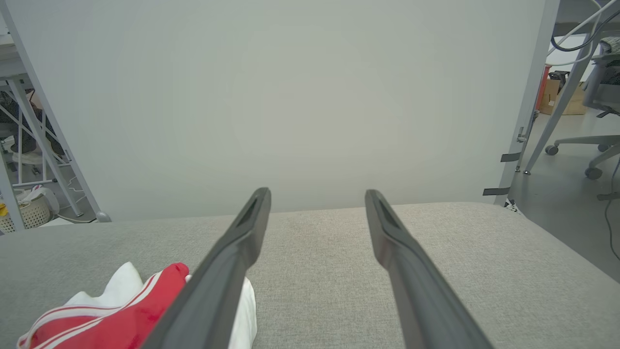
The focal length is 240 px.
| viewer distance to the grey wall at (291,97) | 51.0cm. |
| camera depth of pixel (503,229) | 34.7cm. |
| sensor-to-pixel (221,153) distance | 58.2cm. |
| farther object (pixel (412,87) | pixel (140,171)) | Pixel (140,171). |
